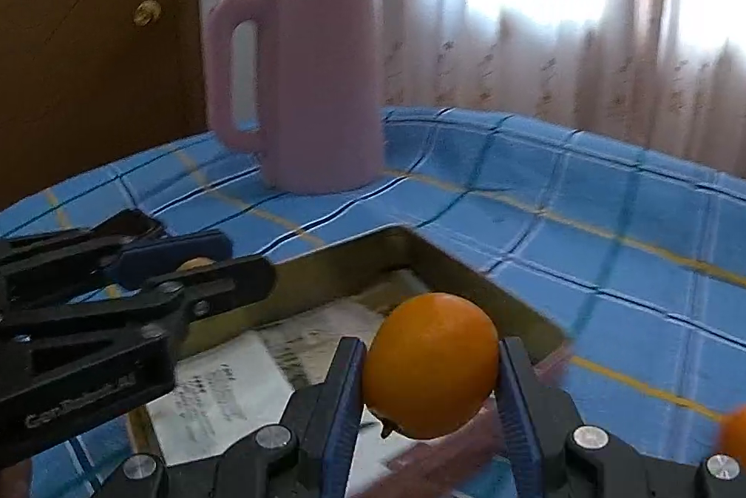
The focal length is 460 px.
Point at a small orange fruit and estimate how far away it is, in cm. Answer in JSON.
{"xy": [431, 365], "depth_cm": 10.2}
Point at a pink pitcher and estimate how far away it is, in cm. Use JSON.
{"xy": [316, 138], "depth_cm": 42.5}
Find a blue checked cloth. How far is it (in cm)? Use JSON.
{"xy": [699, 296], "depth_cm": 30.3}
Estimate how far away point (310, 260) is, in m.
0.265
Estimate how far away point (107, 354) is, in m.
0.086
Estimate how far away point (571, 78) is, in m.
1.263
